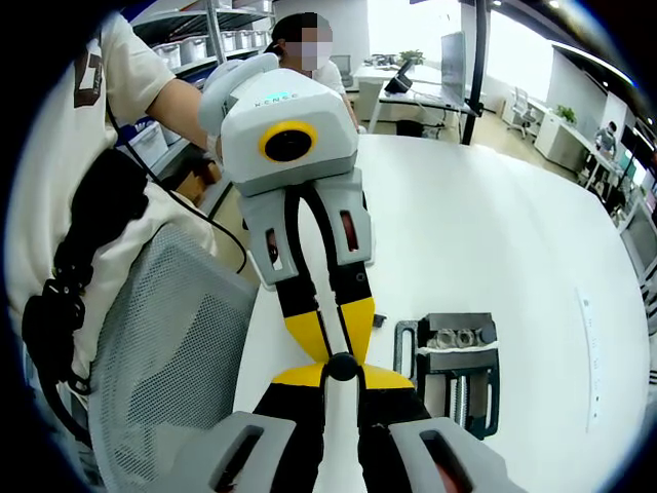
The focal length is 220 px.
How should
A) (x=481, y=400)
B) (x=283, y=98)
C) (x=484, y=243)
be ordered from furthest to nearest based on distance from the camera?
(x=484, y=243), (x=481, y=400), (x=283, y=98)

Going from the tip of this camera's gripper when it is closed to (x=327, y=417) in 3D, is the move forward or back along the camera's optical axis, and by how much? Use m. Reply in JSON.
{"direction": "forward", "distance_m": 0.067}

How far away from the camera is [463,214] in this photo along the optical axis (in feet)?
1.110

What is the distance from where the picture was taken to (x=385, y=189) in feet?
1.259

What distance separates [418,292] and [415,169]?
28.5 cm

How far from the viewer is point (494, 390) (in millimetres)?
177

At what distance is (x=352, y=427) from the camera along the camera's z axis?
184mm

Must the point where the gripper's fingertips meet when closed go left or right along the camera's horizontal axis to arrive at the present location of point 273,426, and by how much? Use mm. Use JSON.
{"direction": "left", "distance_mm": 24}

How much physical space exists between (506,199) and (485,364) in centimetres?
37.3

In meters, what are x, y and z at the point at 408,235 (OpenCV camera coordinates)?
(0.106, -0.039, 0.320)

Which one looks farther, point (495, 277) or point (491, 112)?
point (491, 112)

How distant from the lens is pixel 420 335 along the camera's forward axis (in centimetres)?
22.4

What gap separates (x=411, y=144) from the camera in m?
0.487

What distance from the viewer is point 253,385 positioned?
0.216 metres

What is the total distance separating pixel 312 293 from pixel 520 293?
1.043 ft

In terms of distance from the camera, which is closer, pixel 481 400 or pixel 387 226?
pixel 481 400

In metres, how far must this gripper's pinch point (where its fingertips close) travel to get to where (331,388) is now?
0.119

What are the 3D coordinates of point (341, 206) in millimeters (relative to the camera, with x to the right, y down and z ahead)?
(2, -33, 132)

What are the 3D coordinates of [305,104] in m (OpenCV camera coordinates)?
(-0.014, -0.065, 0.072)

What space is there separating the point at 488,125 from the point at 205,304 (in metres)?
4.068

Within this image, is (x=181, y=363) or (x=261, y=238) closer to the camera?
(x=261, y=238)

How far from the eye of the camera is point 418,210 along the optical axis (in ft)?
1.143

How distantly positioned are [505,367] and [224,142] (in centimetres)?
34.8

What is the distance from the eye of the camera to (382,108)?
87.84 inches

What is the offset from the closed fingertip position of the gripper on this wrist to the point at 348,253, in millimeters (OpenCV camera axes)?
(2, -66, 4)

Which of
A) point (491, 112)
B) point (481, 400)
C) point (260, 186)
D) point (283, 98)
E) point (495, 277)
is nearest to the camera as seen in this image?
point (283, 98)

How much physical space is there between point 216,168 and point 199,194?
0.366 m
